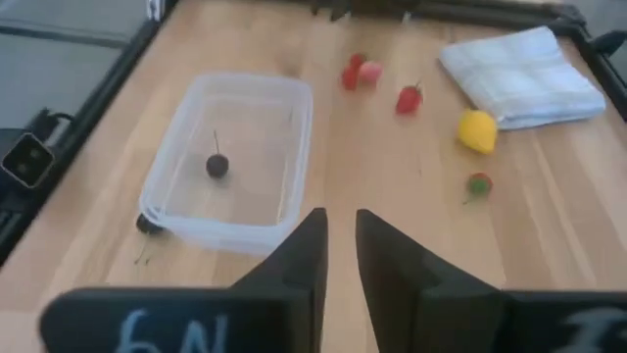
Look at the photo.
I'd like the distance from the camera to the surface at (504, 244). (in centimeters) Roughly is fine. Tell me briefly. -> Looking through the camera, the surface at (504, 244) is about 32 cm away.
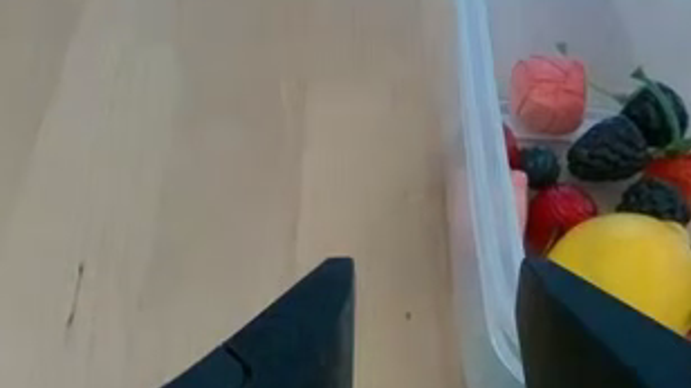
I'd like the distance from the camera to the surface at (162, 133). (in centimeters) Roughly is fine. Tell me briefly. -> Looking through the camera, the surface at (162, 133) is about 27 cm away.
